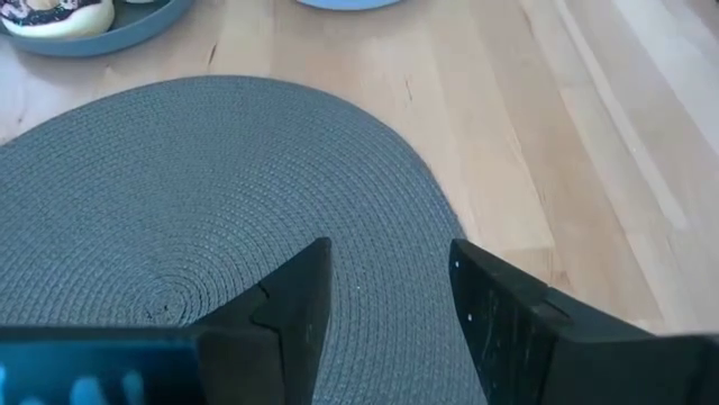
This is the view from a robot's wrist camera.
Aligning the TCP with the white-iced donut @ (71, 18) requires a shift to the left.
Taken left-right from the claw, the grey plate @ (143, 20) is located 7.7 inches left.
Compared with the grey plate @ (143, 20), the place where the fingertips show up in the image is lower.
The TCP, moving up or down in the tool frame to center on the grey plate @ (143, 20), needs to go 3.7 inches up.
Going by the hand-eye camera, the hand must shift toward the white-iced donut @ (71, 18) up.
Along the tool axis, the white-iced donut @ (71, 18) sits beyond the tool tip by 9.1 inches.
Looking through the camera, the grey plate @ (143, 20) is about 12.0 inches away.
